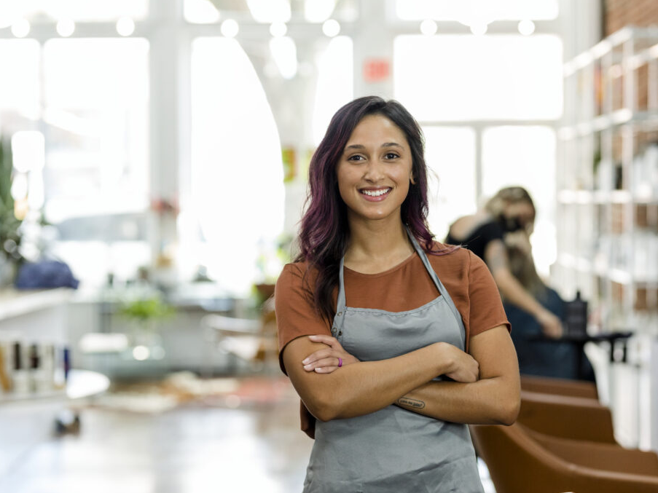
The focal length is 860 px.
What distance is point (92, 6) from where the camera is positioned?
8850 mm

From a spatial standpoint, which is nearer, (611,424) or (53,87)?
(611,424)

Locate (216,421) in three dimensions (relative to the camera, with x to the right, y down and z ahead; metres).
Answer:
(-0.86, 1.33, 6.53)

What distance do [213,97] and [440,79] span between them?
2379 mm

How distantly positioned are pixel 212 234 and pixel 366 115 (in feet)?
23.7

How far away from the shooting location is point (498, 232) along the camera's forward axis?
4.35 metres

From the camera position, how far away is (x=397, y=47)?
29.0ft

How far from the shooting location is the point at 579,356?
15.2ft

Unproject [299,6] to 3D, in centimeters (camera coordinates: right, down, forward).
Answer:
(-30, -245, 878)

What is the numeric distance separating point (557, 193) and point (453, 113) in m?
1.35

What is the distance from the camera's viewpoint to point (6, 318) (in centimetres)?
583

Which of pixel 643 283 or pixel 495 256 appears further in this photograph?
pixel 643 283

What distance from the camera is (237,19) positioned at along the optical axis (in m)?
8.76

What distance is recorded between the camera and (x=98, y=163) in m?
9.00

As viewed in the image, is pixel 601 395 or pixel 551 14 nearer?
pixel 601 395

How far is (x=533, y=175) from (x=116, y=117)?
173 inches

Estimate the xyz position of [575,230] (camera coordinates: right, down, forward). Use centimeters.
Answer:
(222, -14, 771)

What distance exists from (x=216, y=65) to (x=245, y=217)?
161 cm

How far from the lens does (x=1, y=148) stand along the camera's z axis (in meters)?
7.30

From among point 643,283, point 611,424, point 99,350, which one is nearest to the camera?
point 611,424

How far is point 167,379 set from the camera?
27.2 feet

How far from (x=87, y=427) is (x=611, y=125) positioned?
4.44 meters

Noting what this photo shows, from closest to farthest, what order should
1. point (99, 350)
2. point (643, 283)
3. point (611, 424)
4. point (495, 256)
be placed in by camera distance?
point (611, 424), point (495, 256), point (643, 283), point (99, 350)
